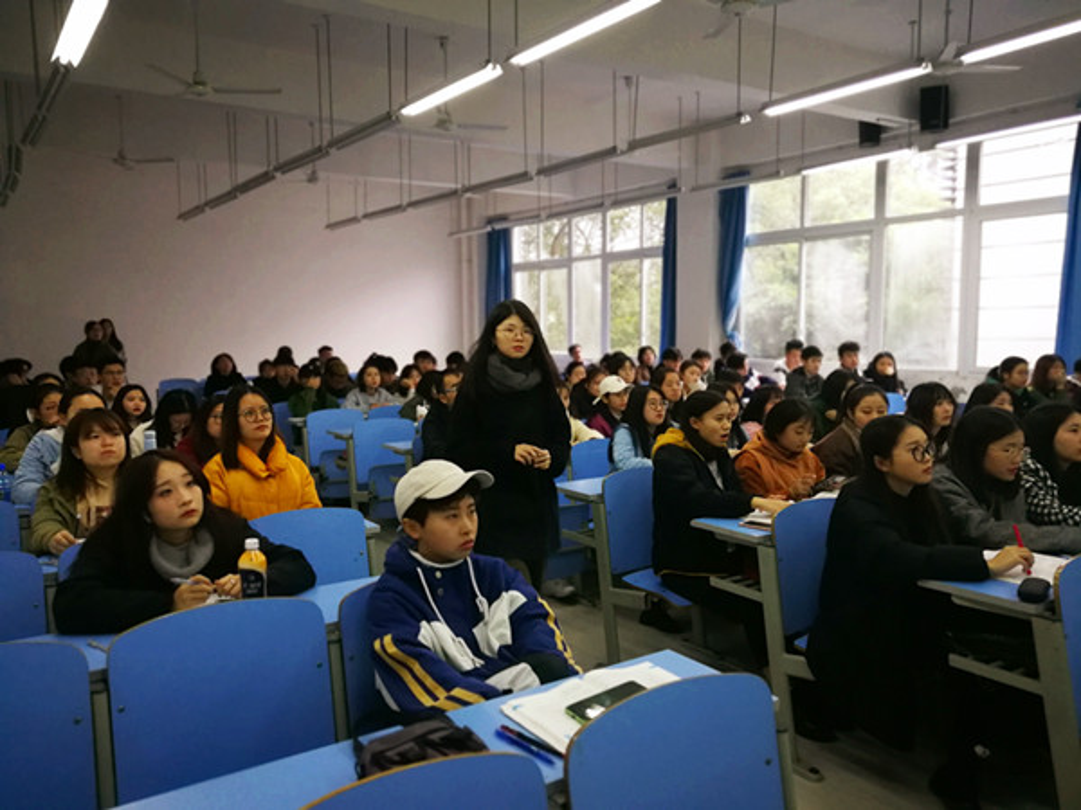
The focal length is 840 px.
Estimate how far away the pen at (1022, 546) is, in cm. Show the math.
Edges: (1015, 523), (1030, 575)
Actual span across the line of sight ≈ 15.9 cm
Apparent span = √((1030 - 1015)² + (575 - 523)²) = 54 px
Distance = focal length × actual span / apparent span = 840 × 15.9 / 54 = 247.3 cm
